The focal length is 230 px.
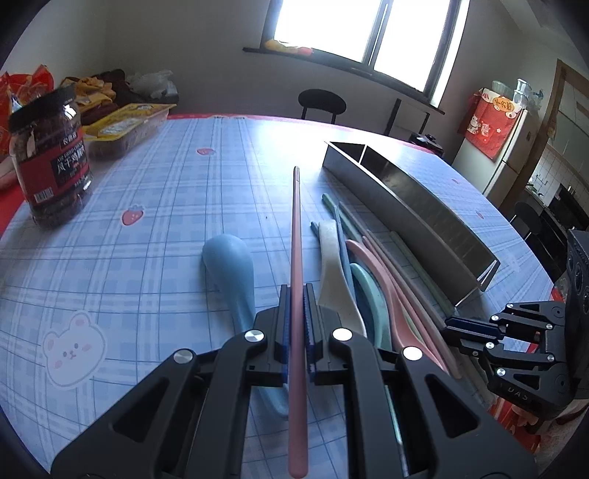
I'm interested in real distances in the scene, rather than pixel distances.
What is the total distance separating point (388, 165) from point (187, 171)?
0.289m

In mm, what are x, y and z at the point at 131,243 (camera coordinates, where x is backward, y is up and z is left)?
(-159, -6, 140)

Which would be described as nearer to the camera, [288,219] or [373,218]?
[288,219]

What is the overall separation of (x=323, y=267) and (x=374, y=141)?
486 millimetres

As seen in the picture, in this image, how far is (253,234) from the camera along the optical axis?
19.9 cm

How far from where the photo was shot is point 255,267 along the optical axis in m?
0.174

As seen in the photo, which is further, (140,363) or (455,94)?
(455,94)

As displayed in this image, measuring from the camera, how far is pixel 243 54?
840 mm

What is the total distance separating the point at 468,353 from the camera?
0.121 meters

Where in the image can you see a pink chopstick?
[295, 235]

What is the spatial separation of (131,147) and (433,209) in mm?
454

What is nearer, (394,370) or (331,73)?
(394,370)

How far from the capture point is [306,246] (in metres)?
0.203

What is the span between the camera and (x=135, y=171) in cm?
23.3

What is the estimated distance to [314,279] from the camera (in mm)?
178

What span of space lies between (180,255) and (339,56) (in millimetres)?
1463

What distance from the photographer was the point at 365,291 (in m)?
0.162

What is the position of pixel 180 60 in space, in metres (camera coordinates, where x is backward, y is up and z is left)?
(-0.752, 0.859, 0.554)
